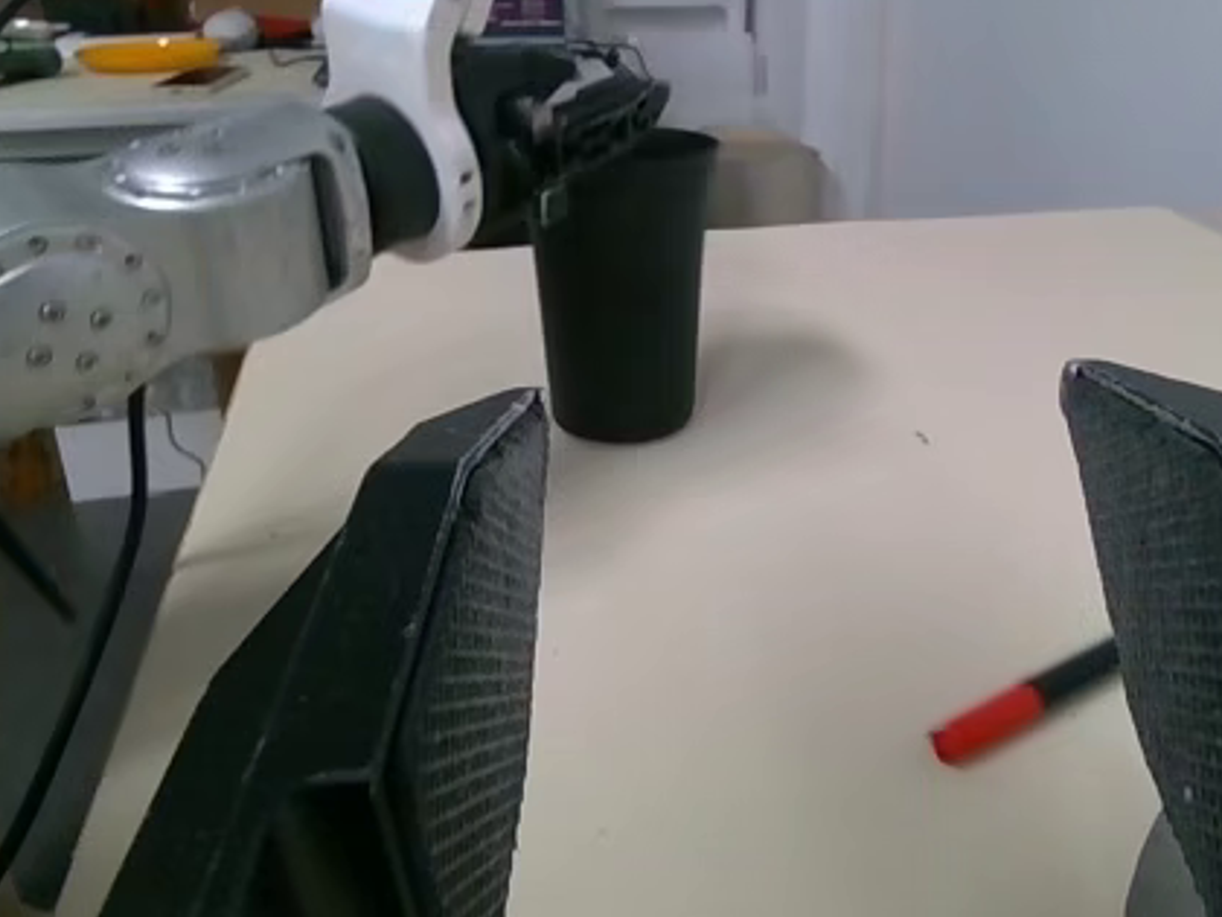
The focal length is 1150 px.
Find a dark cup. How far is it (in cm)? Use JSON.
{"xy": [621, 263], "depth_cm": 42.1}
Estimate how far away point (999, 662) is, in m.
0.340
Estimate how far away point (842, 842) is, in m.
0.277
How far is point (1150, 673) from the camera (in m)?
0.085
